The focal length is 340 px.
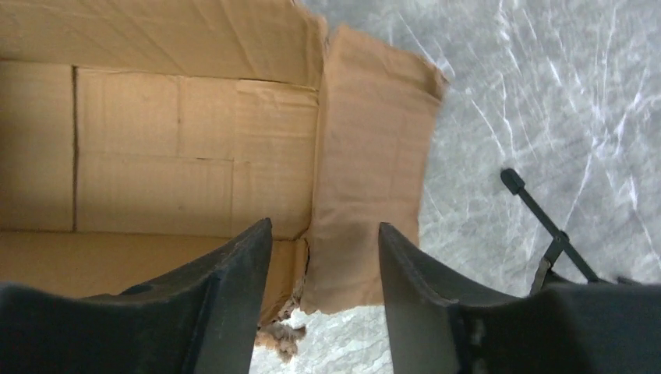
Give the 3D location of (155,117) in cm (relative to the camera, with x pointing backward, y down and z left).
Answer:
(-25.5, -5.2, 13.7)

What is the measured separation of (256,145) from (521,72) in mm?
230

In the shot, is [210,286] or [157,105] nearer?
[210,286]

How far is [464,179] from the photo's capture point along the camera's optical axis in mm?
290

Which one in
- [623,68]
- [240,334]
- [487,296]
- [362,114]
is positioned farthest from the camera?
[623,68]

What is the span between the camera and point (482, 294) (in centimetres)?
7.1

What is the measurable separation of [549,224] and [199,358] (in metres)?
0.317

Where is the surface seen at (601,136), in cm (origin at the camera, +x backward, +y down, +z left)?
(-29.8, -4.3, -23.6)

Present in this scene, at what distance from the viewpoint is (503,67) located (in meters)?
0.282

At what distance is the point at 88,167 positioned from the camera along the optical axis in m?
0.256

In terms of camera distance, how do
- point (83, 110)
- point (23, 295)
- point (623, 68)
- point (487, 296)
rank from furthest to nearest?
point (623, 68) → point (83, 110) → point (487, 296) → point (23, 295)

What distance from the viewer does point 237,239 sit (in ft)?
0.388

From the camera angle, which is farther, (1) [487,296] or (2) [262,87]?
(2) [262,87]

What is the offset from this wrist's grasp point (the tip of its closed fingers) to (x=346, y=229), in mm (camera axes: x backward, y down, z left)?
(1, 1, -10)

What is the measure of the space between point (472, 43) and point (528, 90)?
64 mm

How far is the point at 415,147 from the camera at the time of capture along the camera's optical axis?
0.516 feet

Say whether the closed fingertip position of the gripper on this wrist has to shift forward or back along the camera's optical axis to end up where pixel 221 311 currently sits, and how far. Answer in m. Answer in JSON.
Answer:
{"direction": "back", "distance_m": 0.061}

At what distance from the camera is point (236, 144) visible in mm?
264

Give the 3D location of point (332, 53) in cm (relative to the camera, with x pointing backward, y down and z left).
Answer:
(-13.1, -5.1, 0.2)

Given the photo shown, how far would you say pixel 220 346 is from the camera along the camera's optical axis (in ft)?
0.287

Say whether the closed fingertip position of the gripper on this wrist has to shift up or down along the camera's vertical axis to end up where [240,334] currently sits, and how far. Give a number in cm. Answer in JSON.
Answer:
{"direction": "down", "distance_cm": 2.8}

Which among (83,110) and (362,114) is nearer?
(362,114)

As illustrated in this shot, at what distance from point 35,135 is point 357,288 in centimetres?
26.4

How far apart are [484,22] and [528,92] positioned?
0.227 ft

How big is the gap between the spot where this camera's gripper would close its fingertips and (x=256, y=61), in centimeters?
12.5

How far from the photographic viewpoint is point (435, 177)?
0.287 metres

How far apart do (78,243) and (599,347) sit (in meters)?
0.297
